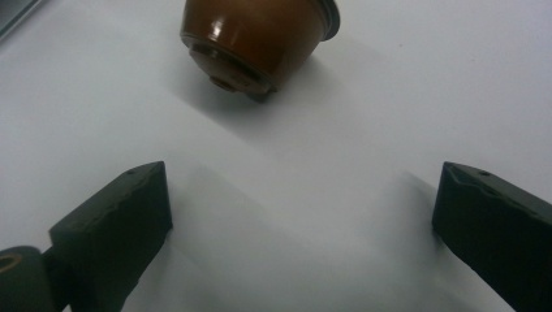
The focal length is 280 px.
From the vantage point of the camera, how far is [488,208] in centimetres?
6.6

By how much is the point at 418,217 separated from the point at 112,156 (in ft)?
0.37

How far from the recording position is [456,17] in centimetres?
12.5

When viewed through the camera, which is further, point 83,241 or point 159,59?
point 159,59

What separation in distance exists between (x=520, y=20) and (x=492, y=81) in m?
0.04

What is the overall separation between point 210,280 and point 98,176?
56 mm

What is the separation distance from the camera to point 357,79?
4.54 inches

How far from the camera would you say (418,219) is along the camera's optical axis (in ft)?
0.32

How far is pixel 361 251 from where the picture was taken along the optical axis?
0.09m

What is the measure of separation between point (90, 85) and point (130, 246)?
0.08 m

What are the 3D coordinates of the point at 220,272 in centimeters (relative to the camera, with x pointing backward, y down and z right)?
(-9.2, 3.8, -1.8)

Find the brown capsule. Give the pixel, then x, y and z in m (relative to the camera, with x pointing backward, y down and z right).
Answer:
(261, 33), at (-0.080, -0.035, -0.004)

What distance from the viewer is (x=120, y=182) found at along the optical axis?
0.237ft

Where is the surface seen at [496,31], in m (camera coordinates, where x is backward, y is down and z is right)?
(-0.123, -0.054, 0.097)

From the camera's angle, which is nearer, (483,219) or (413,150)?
(483,219)

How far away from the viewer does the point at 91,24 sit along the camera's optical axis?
0.406 ft

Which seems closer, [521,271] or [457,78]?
[521,271]

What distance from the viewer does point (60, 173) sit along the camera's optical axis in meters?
0.10
